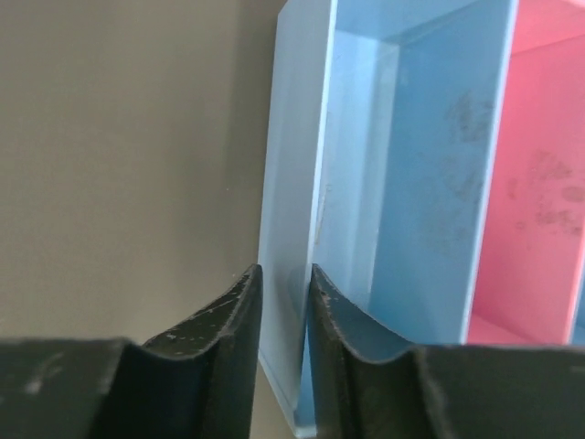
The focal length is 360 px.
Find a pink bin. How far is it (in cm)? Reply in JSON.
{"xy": [531, 262], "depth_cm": 19.3}
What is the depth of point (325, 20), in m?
0.113
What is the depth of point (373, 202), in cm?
20.4
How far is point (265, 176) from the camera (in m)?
0.176
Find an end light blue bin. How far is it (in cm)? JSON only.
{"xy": [388, 86], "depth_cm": 19.6}
